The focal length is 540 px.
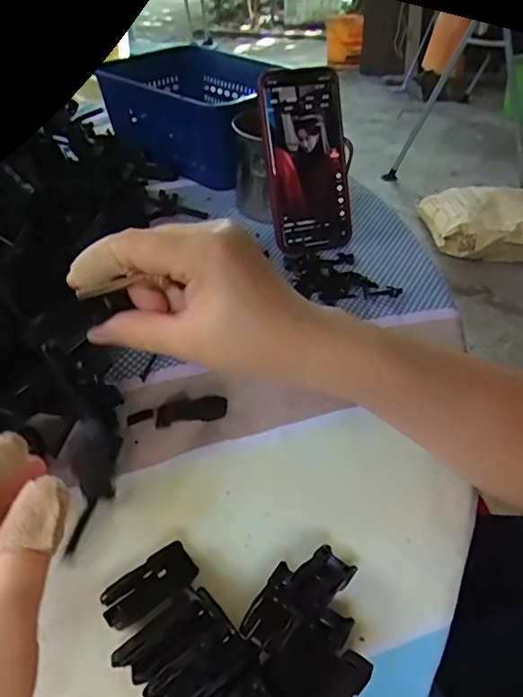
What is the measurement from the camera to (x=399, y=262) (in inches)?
21.98

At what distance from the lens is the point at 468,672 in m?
0.350

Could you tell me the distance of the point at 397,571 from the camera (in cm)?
28.6

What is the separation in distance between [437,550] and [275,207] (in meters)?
0.342

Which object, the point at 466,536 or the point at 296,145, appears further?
the point at 296,145

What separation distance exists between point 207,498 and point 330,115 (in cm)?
37.3

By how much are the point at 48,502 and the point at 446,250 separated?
1.943 metres

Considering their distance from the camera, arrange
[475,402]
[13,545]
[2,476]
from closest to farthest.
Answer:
[13,545] → [2,476] → [475,402]

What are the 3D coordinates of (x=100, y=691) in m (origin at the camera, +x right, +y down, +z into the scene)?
(-0.072, 0.153, 0.242)

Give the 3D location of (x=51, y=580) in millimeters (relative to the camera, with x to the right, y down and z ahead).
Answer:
(-106, 117, 274)

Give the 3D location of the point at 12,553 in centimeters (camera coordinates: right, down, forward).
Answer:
(-8.7, 7.1, 18.9)

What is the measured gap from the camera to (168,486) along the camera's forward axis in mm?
319

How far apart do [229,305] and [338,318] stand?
6.0 cm

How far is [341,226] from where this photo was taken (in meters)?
0.534

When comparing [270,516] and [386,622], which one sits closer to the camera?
[386,622]

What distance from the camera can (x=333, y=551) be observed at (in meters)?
0.293

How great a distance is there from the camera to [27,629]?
0.580 ft

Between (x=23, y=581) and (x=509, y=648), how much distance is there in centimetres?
29.4

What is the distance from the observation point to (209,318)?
0.252m

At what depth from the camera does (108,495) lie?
0.311 metres

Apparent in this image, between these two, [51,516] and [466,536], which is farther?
[466,536]

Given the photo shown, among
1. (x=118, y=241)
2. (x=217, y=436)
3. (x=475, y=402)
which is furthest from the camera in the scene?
(x=217, y=436)

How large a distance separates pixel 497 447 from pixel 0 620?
0.783ft
